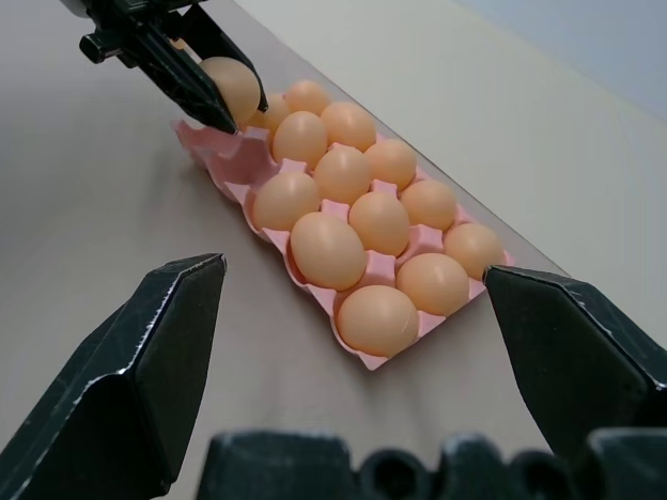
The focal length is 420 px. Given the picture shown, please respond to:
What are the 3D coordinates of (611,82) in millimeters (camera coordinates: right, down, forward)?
(360, -216, 544)

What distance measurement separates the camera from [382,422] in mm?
217

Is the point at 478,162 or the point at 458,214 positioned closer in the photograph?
the point at 458,214

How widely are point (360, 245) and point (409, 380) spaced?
0.265 feet

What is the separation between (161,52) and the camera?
21.9 centimetres

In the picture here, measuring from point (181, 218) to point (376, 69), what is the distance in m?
0.302

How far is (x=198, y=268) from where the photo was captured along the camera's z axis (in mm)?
83

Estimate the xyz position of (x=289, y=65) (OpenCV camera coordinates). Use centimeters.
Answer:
(-4.8, -19.8, 45.0)

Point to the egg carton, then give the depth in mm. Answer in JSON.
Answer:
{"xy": [236, 163], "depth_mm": 296}

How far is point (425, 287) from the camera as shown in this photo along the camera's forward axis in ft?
0.786

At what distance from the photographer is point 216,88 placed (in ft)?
0.776

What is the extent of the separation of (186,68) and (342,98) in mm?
226

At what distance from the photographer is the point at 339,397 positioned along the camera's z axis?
223 millimetres

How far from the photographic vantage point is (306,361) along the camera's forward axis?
0.233 meters

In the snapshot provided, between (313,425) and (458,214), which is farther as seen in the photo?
(458,214)

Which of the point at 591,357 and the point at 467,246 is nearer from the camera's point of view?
the point at 591,357

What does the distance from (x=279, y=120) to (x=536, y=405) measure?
27.6 centimetres

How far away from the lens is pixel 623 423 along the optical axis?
6.1 centimetres
